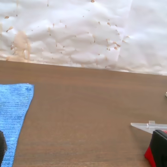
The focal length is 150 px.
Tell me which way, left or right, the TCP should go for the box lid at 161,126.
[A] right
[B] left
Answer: A
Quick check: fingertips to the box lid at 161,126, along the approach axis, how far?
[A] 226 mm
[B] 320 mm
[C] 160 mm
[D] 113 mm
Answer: A
